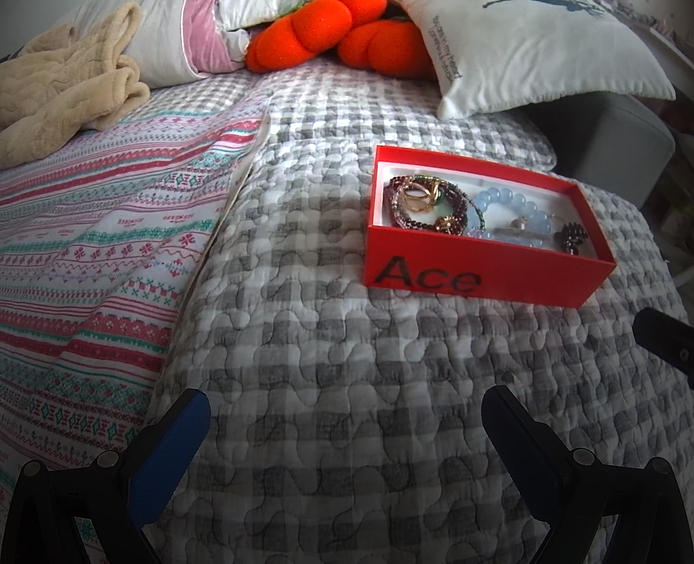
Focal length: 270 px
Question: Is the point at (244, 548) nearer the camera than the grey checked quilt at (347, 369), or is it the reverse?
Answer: The point at (244, 548)

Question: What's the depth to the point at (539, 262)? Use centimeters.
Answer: 17.8 cm

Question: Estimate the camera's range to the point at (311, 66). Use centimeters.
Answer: 58.4 cm

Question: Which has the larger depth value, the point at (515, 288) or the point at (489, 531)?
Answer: The point at (515, 288)

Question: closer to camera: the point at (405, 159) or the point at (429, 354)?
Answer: The point at (429, 354)

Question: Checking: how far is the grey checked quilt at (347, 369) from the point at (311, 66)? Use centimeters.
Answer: 68.3 cm

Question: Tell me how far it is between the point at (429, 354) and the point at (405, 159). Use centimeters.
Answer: 14.7 cm

